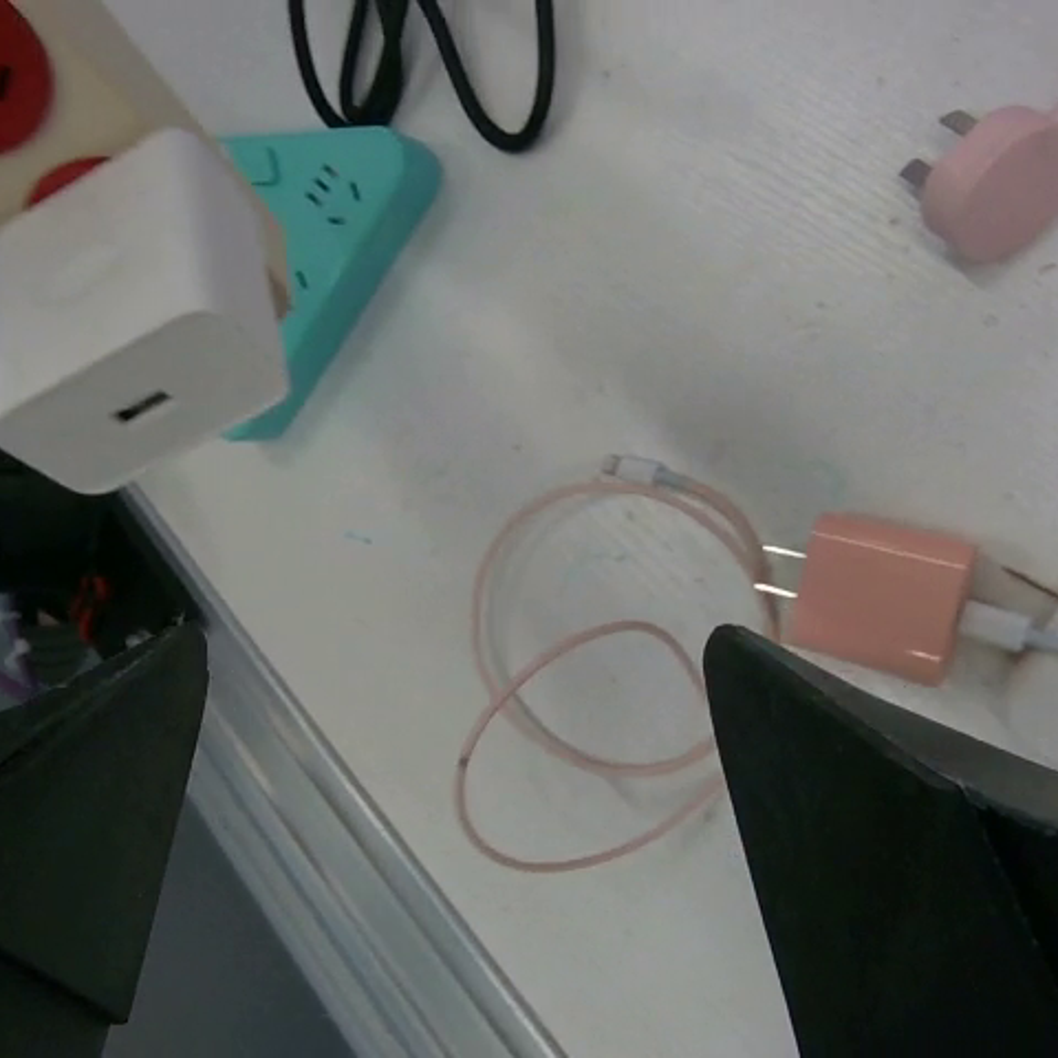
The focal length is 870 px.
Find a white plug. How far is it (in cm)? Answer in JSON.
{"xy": [133, 320], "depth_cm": 15.4}
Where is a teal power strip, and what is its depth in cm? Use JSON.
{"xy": [349, 192], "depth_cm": 34.0}
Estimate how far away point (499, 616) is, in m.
0.343
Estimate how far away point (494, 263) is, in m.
0.340
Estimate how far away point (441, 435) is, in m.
0.357
